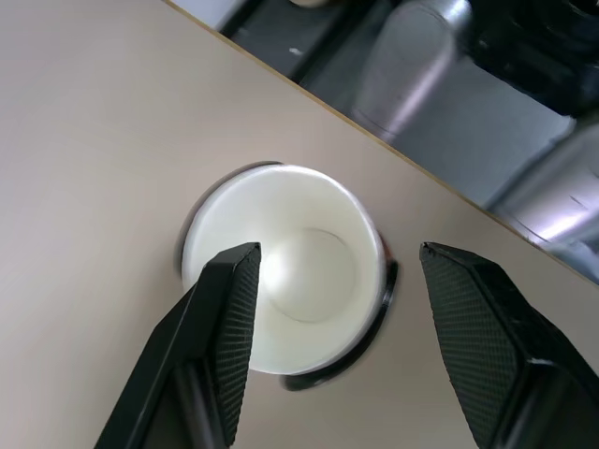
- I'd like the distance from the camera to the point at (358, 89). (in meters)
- 0.496 meters or so.
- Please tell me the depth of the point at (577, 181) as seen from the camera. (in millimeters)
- Its depth is about 393 millimeters.
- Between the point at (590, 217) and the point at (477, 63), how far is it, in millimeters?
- 218 millimeters or so.
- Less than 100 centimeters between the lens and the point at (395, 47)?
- Yep
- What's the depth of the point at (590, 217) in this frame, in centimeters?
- Roughly 41.0 centimeters from the viewpoint.
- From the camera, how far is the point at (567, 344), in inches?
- It's roughly 2.4 inches from the lens.
